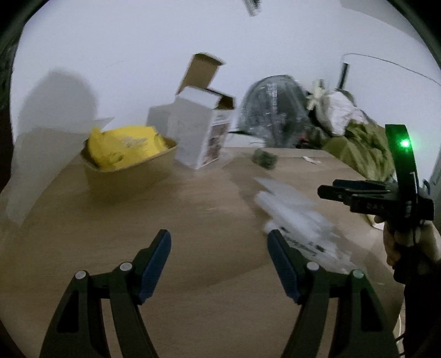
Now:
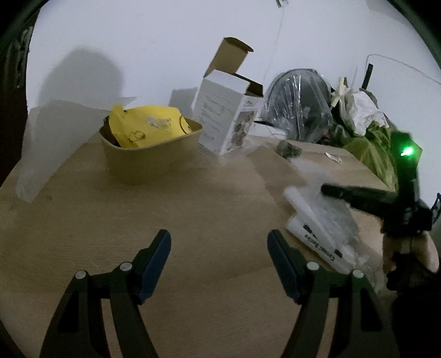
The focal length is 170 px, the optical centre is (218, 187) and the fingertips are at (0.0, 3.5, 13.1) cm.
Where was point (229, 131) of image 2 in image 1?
[203, 146]
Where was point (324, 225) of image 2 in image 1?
[302, 226]
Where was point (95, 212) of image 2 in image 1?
[79, 231]
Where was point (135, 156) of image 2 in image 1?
[115, 177]
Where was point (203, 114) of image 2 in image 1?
[178, 131]
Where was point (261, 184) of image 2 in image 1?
[238, 193]
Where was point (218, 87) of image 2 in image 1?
[190, 104]
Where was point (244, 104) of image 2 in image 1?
[216, 118]
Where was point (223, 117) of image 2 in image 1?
[197, 133]
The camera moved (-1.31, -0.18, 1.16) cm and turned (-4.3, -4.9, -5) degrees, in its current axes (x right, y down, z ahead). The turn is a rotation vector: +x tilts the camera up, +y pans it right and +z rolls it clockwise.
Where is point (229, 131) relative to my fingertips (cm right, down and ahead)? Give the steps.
Match in image 1: (203, 146)
Lens distortion: small
With the camera's turn undone = (203, 146) rotated by (4.3, 4.9, 5) degrees = (222, 132)
Parallax in x = 222 − 229 = -7 px, too small to triangulate
Depth ≈ 28.4 cm
Right of the camera ≈ 1.9 cm
Down from the camera ≈ -9.8 cm
From the fingertips = (right, down, depth) − fingertips = (1.9, -9.8, 28.4) − (0.0, 3.5, 13.1) = (1.9, -13.3, 15.3) cm
Is that point where the fingertips would close? no
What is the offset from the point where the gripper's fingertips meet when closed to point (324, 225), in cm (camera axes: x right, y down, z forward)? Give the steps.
Match in image 1: (302, 226)
Lens distortion: too large to triangulate
Depth ≈ 18.7 cm
Right of the camera ≈ 14.1 cm
Down from the camera ≈ 4.9 cm
From the fingertips = (right, down, depth) − fingertips = (14.1, 4.9, 18.7) − (0.0, 3.5, 13.1) = (14.1, 1.4, 5.6) cm
Is that point where the fingertips would close? no
